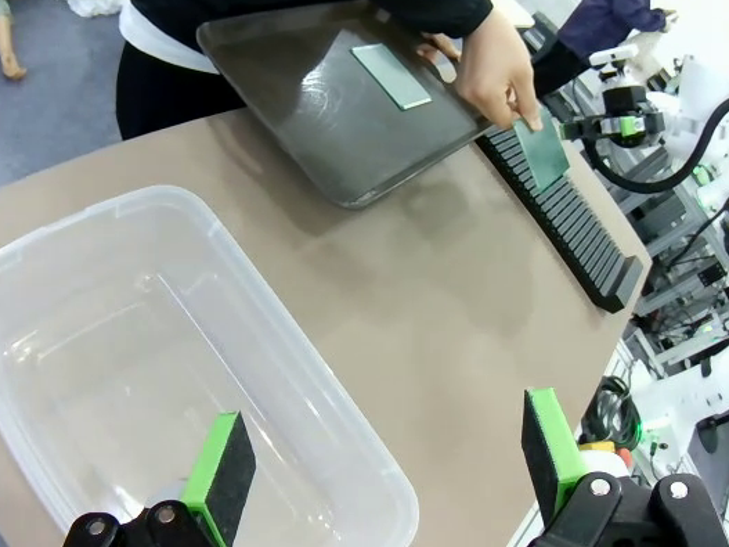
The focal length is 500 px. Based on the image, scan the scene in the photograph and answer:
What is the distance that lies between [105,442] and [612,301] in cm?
97.8

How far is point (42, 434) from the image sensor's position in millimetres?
325

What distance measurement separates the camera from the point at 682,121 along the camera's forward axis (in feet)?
2.222

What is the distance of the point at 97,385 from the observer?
1.239 ft

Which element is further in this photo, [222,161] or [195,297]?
[222,161]

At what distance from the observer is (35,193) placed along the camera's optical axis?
41.7cm

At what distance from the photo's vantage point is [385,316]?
68.7 centimetres

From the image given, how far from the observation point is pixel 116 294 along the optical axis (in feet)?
1.422

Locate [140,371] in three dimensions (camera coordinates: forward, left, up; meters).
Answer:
(0.412, 0.199, -0.088)

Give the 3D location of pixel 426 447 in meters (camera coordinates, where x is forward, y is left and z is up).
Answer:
(0.610, -0.081, -0.221)

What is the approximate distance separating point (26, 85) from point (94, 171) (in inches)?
44.35

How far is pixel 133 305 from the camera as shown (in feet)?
1.445

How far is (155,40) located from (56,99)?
0.927 metres

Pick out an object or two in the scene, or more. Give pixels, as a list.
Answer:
- clear box [130, 349]

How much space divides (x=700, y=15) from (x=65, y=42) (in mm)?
4475

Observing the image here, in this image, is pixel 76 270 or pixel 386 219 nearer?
pixel 76 270

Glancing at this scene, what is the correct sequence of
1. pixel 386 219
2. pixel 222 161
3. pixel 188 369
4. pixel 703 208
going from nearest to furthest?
pixel 188 369
pixel 222 161
pixel 386 219
pixel 703 208

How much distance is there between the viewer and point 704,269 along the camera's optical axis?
2.632m
